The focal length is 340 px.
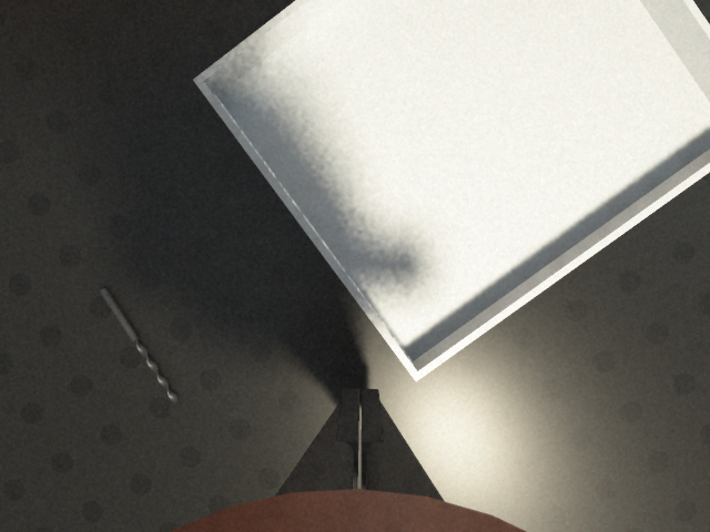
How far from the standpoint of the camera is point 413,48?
0.444 feet

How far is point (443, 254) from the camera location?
139 mm

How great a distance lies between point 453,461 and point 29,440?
7.20 inches

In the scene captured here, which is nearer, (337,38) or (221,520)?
(221,520)

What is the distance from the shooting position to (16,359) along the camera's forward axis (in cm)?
14.5

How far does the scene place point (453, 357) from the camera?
14.4cm

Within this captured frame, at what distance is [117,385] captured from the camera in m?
0.145

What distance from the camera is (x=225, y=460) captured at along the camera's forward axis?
0.481 feet

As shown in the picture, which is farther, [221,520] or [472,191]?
[472,191]

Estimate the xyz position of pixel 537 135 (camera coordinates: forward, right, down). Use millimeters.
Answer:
(136, 73, -52)

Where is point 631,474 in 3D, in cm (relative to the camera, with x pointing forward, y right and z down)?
(14.5, 11.8, 8.9)

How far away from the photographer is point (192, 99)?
0.140m

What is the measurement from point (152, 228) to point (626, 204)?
7.67 inches

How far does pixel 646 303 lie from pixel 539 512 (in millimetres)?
100

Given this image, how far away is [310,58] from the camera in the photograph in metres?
0.136

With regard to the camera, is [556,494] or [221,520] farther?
[556,494]

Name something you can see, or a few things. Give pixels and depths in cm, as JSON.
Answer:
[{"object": "tray", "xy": [467, 143], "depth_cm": 13.7}]

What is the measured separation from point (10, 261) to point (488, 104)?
0.209 m
